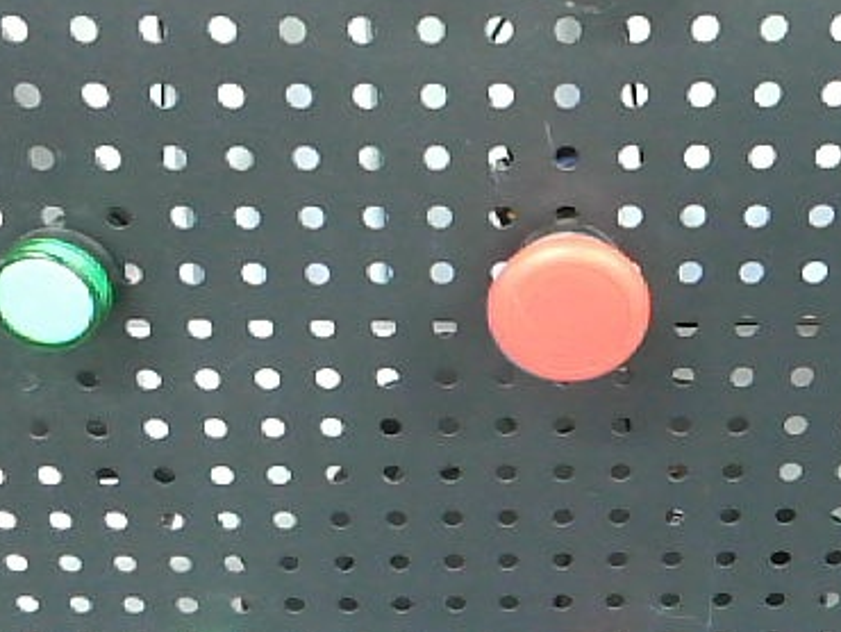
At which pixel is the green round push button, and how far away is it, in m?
(48, 292), 0.273 m
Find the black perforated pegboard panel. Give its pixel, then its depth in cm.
(253, 14), 25.5 cm
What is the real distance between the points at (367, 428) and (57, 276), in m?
0.088
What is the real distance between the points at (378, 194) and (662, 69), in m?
0.075
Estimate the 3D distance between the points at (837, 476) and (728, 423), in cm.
3.8
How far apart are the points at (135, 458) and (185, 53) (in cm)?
11.8
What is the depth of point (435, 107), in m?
0.267
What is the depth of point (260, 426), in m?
0.304
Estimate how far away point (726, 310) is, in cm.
28.7
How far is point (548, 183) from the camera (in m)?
0.274
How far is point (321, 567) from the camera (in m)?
0.327
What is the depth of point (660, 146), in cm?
26.9
